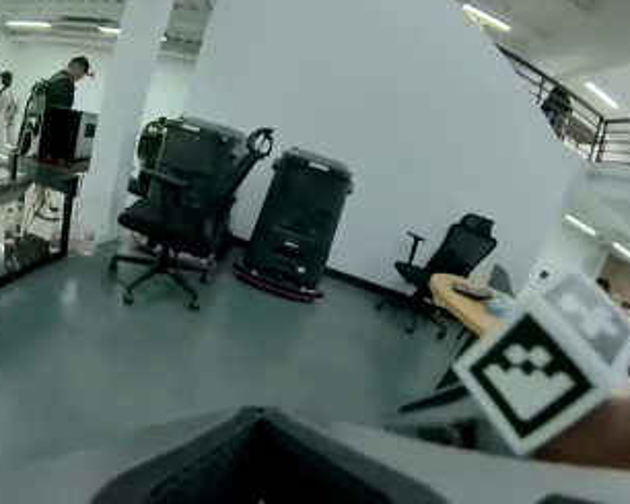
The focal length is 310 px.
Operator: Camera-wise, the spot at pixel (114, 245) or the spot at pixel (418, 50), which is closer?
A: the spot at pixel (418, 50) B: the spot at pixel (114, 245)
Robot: B
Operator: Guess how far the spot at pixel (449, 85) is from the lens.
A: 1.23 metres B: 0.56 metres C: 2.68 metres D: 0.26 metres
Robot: C
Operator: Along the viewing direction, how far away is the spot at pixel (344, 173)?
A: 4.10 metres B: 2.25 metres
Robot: B
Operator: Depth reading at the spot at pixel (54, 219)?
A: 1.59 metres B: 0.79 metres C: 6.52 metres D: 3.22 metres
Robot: A
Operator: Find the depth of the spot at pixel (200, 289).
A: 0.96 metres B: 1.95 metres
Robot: B
